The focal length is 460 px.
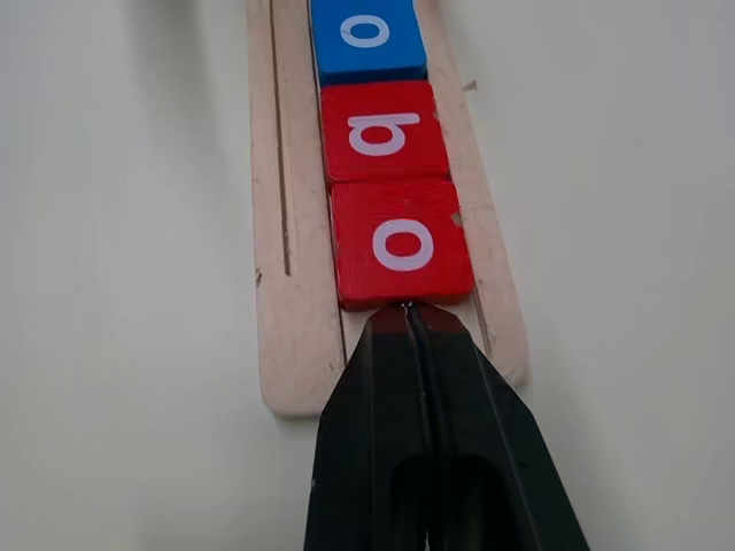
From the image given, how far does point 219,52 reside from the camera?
0.484ft

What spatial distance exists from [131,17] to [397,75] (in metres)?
0.097

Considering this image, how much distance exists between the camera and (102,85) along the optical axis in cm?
14.2

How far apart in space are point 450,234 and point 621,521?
7.5 cm

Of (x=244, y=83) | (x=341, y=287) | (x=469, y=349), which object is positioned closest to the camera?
(x=469, y=349)

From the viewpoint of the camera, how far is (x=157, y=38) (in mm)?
149

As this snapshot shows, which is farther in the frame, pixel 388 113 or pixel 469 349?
pixel 388 113

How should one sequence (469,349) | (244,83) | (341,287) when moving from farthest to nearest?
(244,83) → (341,287) → (469,349)

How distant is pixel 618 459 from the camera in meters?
0.106

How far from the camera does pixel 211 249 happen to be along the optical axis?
4.84 inches

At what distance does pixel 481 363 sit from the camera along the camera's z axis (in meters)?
0.072

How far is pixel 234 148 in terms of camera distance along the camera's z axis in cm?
13.5

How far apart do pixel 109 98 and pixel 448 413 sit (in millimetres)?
141

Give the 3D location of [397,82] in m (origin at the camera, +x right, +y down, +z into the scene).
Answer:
(0.010, -0.054, 0.125)

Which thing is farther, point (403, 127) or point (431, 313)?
point (403, 127)

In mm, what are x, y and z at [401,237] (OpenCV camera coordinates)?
(9, -9, 105)

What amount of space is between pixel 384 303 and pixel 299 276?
0.070ft

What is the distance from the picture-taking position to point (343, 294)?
9.9 cm

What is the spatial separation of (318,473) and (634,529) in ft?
0.274

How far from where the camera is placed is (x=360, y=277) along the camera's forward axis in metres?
0.101

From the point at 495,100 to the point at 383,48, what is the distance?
42 millimetres

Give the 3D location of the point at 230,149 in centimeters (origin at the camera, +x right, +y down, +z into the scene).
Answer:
(-3.9, -3.8, 13.5)
